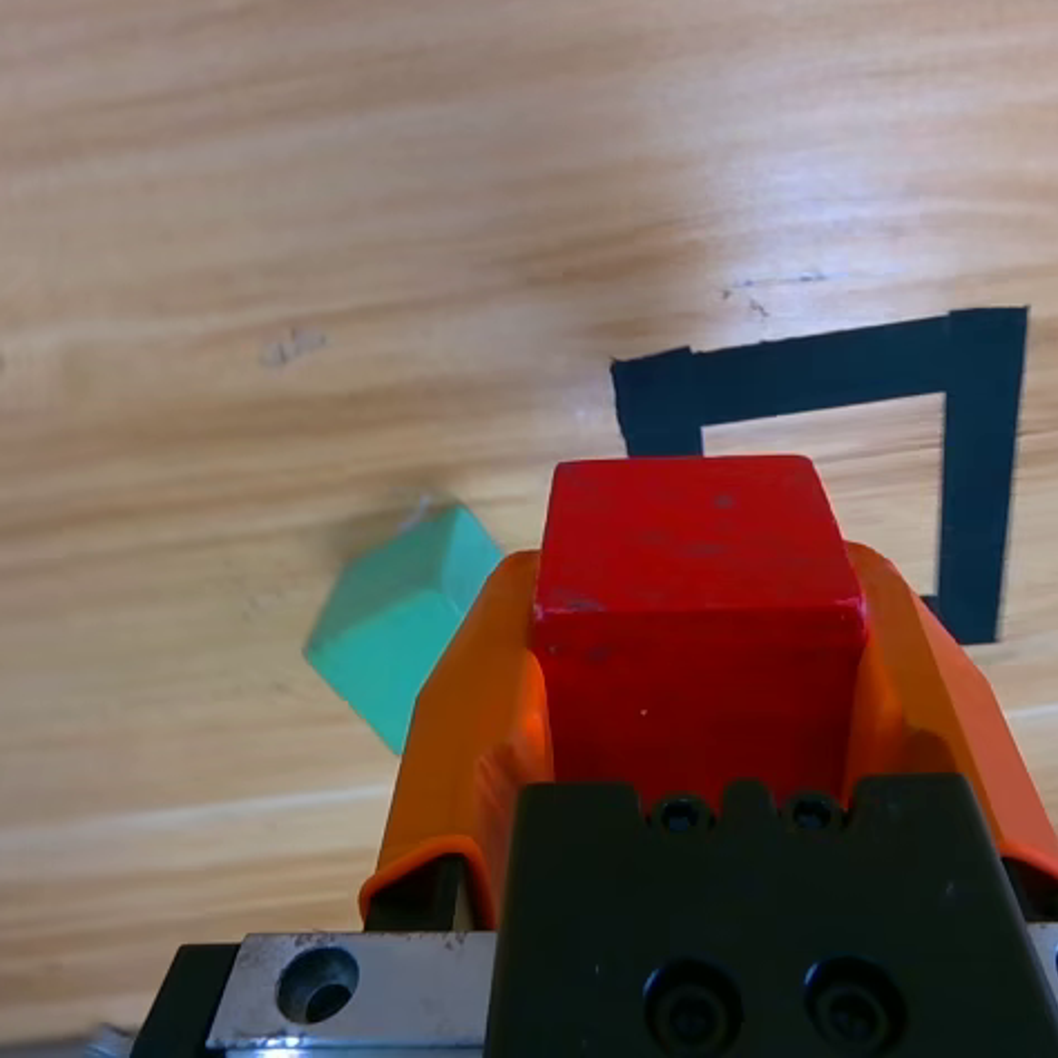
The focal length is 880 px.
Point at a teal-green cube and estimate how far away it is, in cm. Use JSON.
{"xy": [398, 601], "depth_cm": 20.2}
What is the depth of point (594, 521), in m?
0.12
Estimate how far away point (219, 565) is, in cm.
24.2
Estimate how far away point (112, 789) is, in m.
0.28
